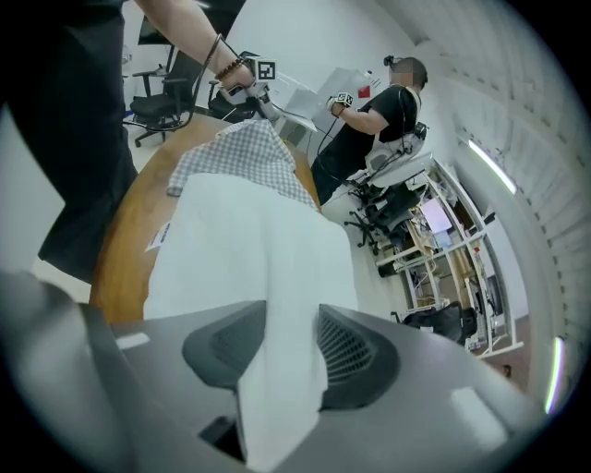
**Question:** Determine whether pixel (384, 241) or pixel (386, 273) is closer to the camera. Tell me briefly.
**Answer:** Pixel (386, 273) is closer.

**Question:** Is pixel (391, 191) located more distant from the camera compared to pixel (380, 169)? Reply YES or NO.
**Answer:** YES

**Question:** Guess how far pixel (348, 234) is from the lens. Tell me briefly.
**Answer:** Around 194 centimetres.

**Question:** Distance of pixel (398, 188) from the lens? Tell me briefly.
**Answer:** Roughly 142 centimetres from the viewpoint.

